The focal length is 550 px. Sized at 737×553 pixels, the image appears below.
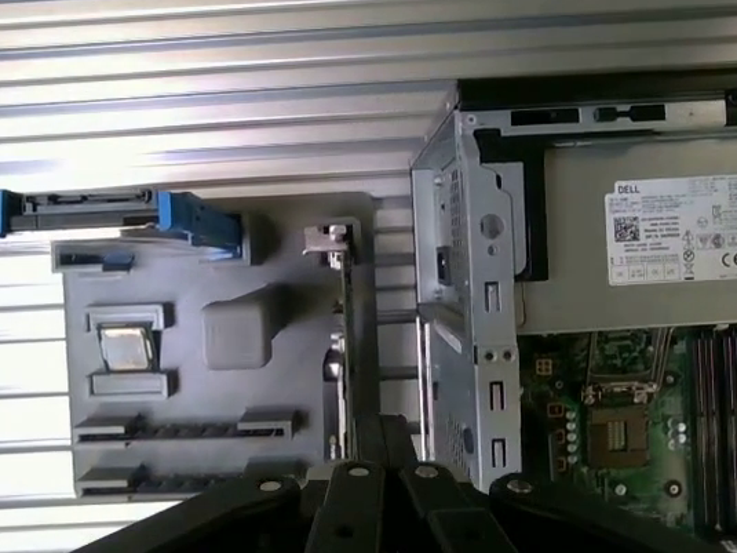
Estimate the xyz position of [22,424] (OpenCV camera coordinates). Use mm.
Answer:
(-247, 105, 376)

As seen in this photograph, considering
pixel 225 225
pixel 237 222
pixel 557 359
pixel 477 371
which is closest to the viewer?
pixel 477 371

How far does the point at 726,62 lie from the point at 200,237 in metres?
0.370

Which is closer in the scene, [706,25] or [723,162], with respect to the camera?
[723,162]

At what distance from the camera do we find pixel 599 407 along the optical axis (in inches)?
14.69

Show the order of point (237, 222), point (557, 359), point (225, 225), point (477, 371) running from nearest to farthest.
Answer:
point (477, 371) < point (225, 225) < point (237, 222) < point (557, 359)

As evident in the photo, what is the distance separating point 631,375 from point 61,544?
0.416 meters

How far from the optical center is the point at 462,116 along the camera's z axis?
21.2cm

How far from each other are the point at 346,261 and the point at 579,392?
7.49 inches

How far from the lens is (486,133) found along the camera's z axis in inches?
8.31

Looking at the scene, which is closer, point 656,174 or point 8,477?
point 656,174

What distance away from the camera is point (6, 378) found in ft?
1.227

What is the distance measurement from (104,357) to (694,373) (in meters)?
0.398

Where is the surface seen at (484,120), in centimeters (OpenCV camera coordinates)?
(4.5, -6.0, 21.2)

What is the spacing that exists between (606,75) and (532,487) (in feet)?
1.136

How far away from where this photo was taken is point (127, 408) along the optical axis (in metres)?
0.370

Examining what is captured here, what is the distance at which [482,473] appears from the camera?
8.33 inches

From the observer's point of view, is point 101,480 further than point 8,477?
No

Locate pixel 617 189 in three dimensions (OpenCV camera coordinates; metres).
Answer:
(0.101, -0.035, 0.225)

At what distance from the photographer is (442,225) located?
342 mm

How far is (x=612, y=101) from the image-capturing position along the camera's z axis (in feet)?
0.699

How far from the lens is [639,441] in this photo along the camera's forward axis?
376 mm

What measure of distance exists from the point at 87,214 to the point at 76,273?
169 millimetres
